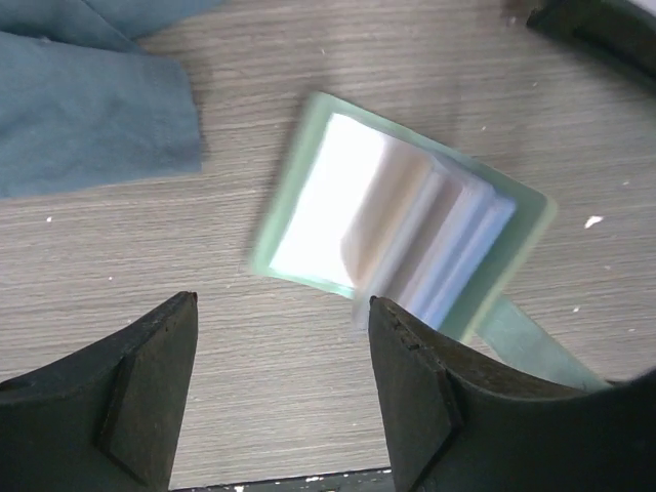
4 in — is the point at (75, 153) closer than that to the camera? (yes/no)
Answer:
no
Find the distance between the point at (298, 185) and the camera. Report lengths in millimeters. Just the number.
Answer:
244
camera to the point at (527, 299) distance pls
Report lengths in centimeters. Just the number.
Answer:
29.9
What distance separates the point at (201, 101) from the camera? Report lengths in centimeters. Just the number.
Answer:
21.8
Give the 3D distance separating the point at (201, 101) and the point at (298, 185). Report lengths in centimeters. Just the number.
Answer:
6.6
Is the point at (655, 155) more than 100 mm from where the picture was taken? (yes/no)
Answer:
yes
